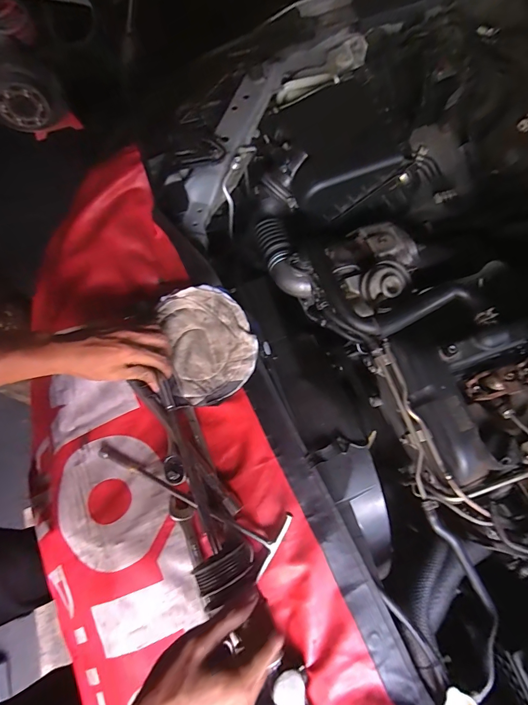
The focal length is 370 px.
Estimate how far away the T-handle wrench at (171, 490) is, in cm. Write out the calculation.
Edges: (104, 442), (266, 570)
Physical span across the view ≈ 27.3 cm
Apparent span = √((266 - 104)² + (570 - 442)²) = 206 px
Distance from the camera = focal length · physical span / apparent span = 370 · 27.3 / 206 = 49.0 cm
